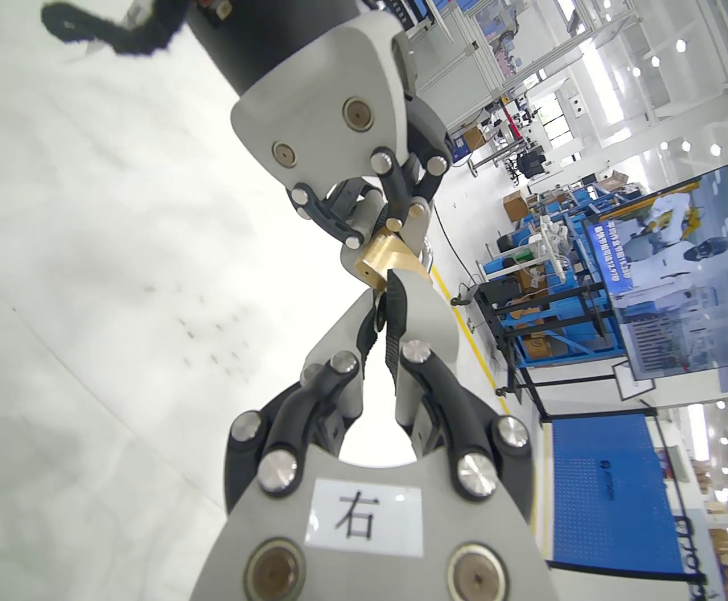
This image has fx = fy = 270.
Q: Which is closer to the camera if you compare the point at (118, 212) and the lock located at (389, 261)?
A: The lock located at (389, 261)
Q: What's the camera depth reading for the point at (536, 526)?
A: 221.1 centimeters
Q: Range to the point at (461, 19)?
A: 245.4 centimeters
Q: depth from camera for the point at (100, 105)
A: 22.3 centimeters
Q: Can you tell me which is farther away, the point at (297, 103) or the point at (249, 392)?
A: The point at (249, 392)
